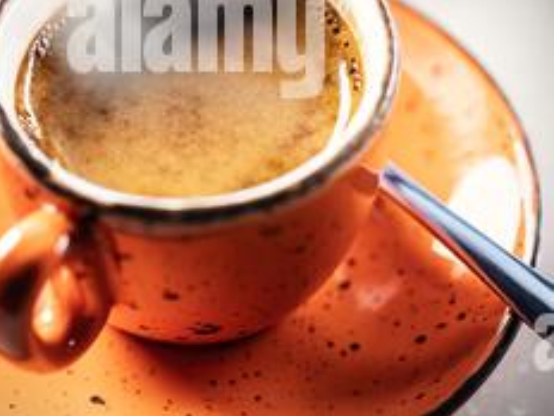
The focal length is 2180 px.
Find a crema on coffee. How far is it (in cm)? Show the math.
Position in the image: (192, 99)
Opposite edges: (20, 120), (359, 60)
Apparent span = √((359 − 20)² + (120 − 60)²) = 344 px
True span ≈ 6.0 cm
Depth = focal length × true span ÷ apparent span = 2180 × 6.0 ÷ 344 = 38.0 cm
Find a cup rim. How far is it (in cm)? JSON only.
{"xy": [177, 206], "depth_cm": 33.7}
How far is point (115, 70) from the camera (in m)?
0.390
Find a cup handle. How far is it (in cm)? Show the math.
Position in the image: (46, 290)
Opposite edges: (27, 366), (63, 213)
Apparent span = √((63 − 27)² + (366 − 213)²) = 157 px
True span ≈ 2.5 cm
Depth = focal length × true span ÷ apparent span = 2180 × 2.5 ÷ 157 = 34.7 cm
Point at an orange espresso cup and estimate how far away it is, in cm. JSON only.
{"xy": [173, 237], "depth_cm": 33.8}
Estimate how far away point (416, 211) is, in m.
0.380
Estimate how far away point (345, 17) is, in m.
0.385
